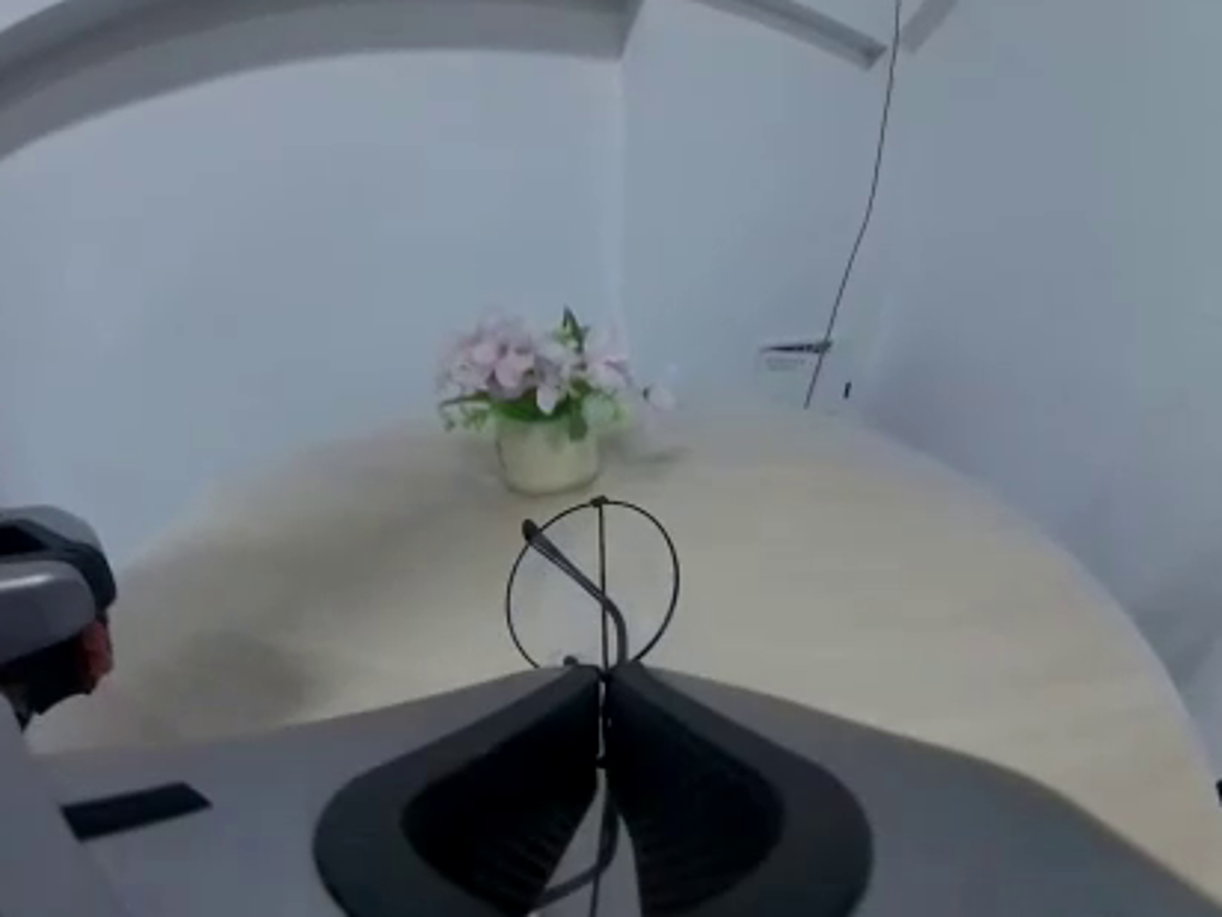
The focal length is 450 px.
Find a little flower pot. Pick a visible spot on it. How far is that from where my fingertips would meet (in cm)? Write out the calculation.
Where the fingertips would meet: at (590, 662), depth ≈ 10.7 cm
Little flower pot: at (541, 458), depth ≈ 44.1 cm
Ahead = object depth - fingertip depth = 44.1 - 10.7 = 33.4 cm
Right of the fingertips ≈ -7.0 cm
Down from the fingertips ≈ -4.6 cm
Total distance = √(ahead² + right² + down²) = √(33.4² + (-7.0)² + (-4.6)²) = 34.4 cm
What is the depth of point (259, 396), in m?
0.759
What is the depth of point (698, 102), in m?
0.794
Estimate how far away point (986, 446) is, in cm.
98.5
